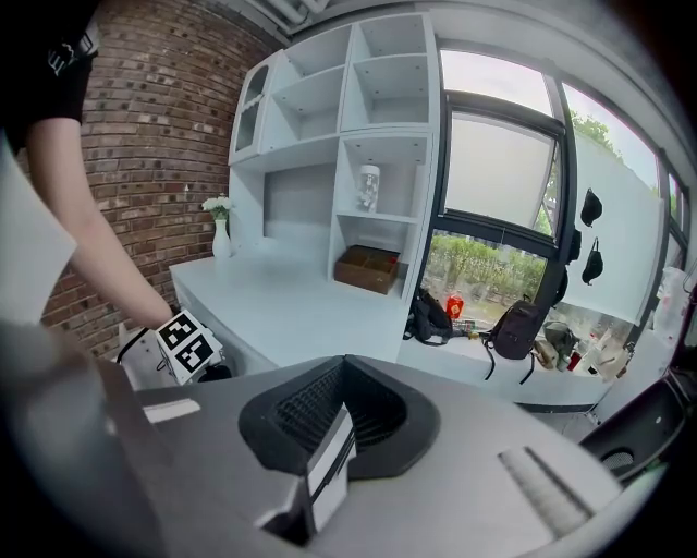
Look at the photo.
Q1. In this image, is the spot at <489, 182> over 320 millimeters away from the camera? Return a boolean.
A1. True

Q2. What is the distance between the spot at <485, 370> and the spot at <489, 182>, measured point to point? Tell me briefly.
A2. Close to 1100 millimeters.

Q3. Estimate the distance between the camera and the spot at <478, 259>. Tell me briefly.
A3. Roughly 905 millimeters.

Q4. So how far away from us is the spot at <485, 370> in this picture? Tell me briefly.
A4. Approximately 685 millimeters.

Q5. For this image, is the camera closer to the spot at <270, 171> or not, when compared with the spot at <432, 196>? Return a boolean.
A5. False

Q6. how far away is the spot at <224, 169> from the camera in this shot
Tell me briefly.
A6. The camera is 753 millimeters from the spot at <224, 169>.

